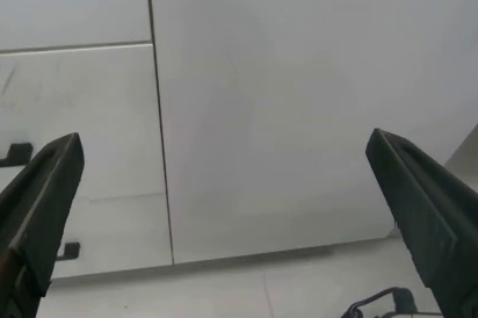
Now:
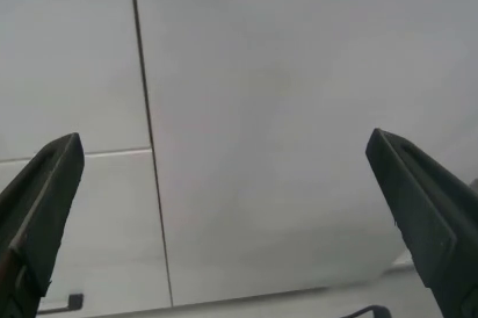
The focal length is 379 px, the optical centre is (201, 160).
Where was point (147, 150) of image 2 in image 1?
[147, 43]
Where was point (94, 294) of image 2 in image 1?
[92, 247]
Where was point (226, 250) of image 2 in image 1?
[230, 189]
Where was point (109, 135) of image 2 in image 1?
[106, 19]
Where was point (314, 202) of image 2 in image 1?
[323, 127]
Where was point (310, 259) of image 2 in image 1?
[316, 207]
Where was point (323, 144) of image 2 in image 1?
[333, 46]
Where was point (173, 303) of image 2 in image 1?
[174, 261]
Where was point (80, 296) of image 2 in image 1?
[77, 245]
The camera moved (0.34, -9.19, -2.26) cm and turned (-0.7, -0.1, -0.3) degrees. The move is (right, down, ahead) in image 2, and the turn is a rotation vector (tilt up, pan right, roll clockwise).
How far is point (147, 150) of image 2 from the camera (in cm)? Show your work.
Match in image 1: (147, 43)
Lens distortion: small
Without the rotation = (147, 43) rotated by (0.7, 0.1, 0.3) degrees = (148, 38)
Disparity in y = 38 - 150 = -112 px
Pixels from centre = 38 - 160 = -122 px
Depth = (focal length · move down - pixels from centre · move ahead) / disparity = (379 · (-9.19) - (-122) · (-2.26)) / (-112) = (-3483.01 - 275.72) / (-112) = -3758.73 / (-112) = 33.6 cm
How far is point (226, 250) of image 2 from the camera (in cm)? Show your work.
Match in image 1: (230, 189)
Lens distortion: small
Without the rotation = (230, 189) rotated by (0.7, 0.1, 0.3) degrees = (231, 185)
Disparity in y = 185 - 250 = -65 px
Pixels from centre = 185 - 160 = 25 px
Depth = (focal length · move down - pixels from centre · move ahead) / disparity = (379 · (-9.19) - 25 · (-2.26)) / (-65) = (-3483.01 - (-56.5)) / (-65) = -3426.51 / (-65) = 52.7 cm
